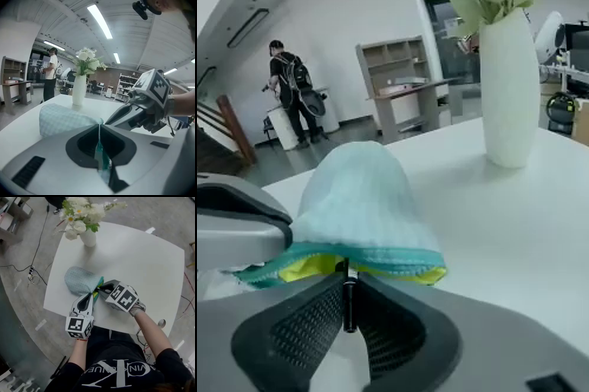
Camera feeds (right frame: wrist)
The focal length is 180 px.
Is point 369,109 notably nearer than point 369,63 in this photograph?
No

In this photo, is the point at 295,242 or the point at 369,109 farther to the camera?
the point at 369,109

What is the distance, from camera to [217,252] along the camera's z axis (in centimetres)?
6.6

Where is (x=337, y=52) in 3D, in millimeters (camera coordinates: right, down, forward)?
(-742, -2230, 2194)

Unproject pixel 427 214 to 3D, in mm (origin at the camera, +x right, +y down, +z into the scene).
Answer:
(39, 20, 200)

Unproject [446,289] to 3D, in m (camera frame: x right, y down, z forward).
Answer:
(0.043, 0.072, 0.132)

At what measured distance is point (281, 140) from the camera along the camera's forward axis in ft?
8.323

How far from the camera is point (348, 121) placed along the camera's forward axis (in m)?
2.920

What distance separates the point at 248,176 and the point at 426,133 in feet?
9.174

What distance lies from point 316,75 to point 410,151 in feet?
10.299

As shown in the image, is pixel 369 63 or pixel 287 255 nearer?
pixel 287 255

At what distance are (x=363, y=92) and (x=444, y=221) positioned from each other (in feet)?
9.762

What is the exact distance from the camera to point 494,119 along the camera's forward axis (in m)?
0.215

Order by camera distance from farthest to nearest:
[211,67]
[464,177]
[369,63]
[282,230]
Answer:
[211,67], [369,63], [464,177], [282,230]

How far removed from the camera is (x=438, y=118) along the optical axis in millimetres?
2123

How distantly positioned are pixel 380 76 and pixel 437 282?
2.217 meters

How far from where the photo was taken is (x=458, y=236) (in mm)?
169

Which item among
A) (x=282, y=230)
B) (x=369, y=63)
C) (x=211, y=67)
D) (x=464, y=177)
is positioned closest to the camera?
(x=282, y=230)

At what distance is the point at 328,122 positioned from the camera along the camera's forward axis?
2.742 m

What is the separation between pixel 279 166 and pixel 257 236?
2.570 metres

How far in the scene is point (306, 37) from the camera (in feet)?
6.652

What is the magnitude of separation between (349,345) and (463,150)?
30.4 cm

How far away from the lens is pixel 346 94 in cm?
263.8
